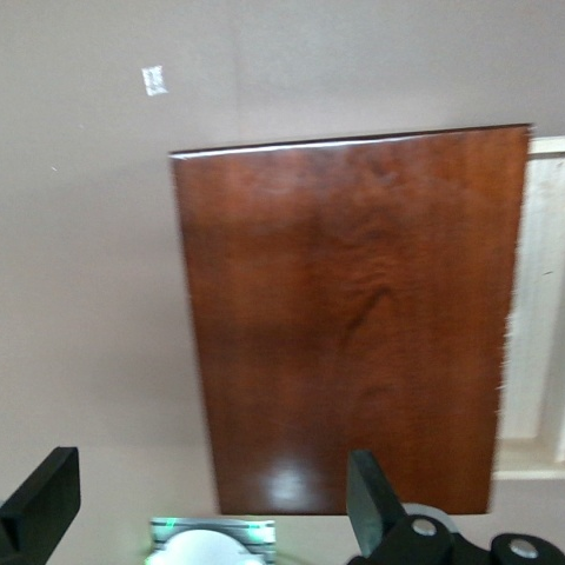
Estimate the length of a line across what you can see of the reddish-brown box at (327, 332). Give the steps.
Actual span ~ 24.9 cm
Edges: (195, 343), (507, 318)
Span in pixels = sqrt((507 - 195)**2 + (343 - 318)**2) = 313 px
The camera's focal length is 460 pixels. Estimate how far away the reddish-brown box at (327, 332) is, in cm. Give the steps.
Depth = focal length * actual span / span in pixels = 460 * 24.9 / 313 = 36.6 cm
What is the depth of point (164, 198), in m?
0.561
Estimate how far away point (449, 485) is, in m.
0.409
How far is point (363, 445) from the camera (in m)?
0.404
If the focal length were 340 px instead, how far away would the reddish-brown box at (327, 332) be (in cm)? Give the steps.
Depth = focal length * actual span / span in pixels = 340 * 24.9 / 313 = 27.0 cm
